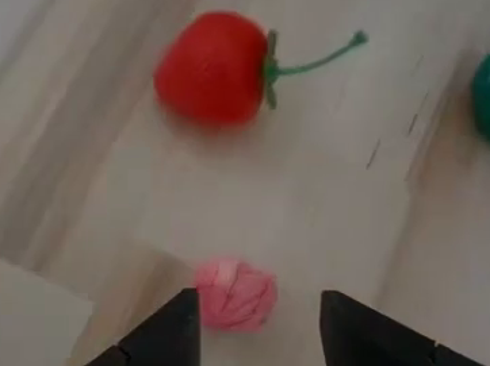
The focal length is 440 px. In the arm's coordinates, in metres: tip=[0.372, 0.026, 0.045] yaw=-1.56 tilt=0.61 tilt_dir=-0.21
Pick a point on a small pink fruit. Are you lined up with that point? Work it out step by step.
Small pink fruit: pixel (234, 295)
Spot straight below the gripper: (236, 321)
Error right in the picture ≈ -0.001 m
Error up in the picture ≈ 0.008 m
Picture right, in the arm's axes = (cos(yaw), sin(yaw)) = (cos(-1.56), sin(-1.56)) = (0.011, -1.000)
Picture up, in the arm's axes = (-sin(yaw), cos(yaw)) = (1.000, 0.011)
Move = error right × picture right + error up × picture up = -0.001 × (0.011, -1.000) + 0.008 × (1.000, 0.011) = (0.008, 0.001) m
New position = tip + move = (0.372, 0.026) + (0.008, 0.001) = (0.380, 0.027) m
Length of the move = √(0.008² + 0.001²) = 0.008 m
Lined up (within 0.02 m)? 0.008 < 0.02, so yes
